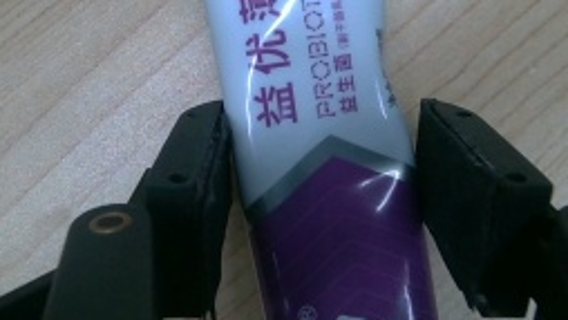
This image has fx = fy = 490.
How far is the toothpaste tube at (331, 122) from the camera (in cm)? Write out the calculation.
Real span: about 3.1 cm
Edges: (235, 135), (401, 114)
Span in the image = sqrt((401 - 235)^2 + (135 - 114)^2) = 167 px
Distance = focal length * real span / span in the image = 490 * 3.1 / 167 = 9.1 cm
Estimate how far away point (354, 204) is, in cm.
8.2
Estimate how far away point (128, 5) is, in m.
0.113
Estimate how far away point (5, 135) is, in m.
0.114
